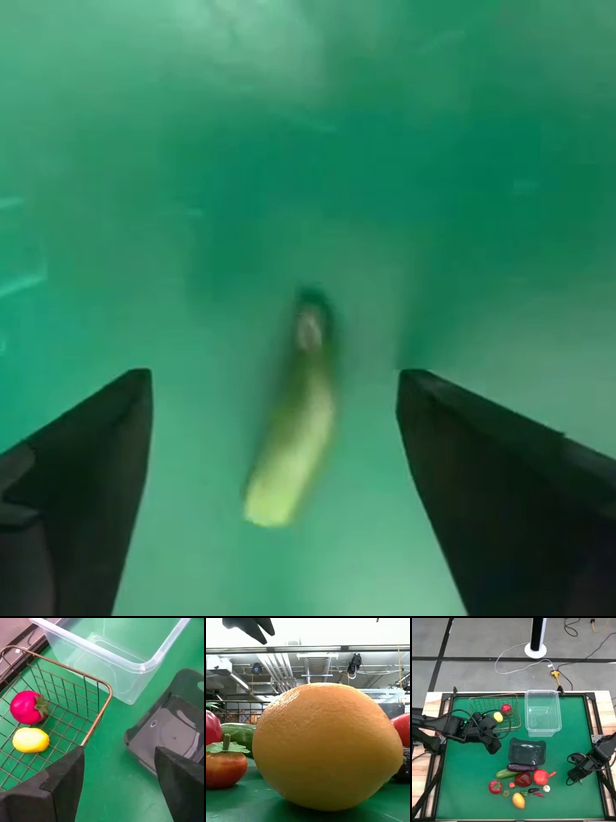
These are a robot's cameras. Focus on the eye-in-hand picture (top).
Question: From the hand camera, give the small yellow-green chili located at [290, 449]'s vertical offset from the gripper centerline.
Answer: 1.4cm down

